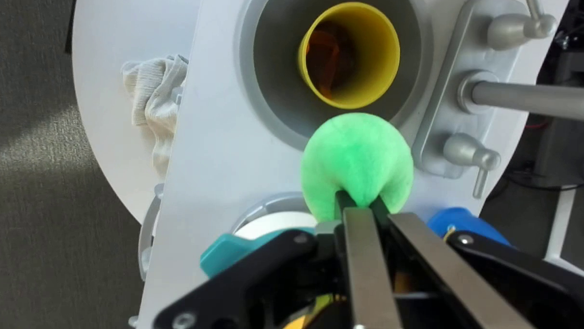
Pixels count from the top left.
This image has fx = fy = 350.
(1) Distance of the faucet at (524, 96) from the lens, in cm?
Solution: 24.3 cm
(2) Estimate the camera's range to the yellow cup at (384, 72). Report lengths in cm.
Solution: 28.4 cm
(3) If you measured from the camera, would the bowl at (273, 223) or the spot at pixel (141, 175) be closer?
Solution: the bowl at (273, 223)
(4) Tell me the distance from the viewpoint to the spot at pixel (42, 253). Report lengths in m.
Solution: 1.475 m
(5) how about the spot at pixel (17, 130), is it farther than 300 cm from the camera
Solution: no
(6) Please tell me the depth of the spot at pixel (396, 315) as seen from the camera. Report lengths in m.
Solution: 0.074 m
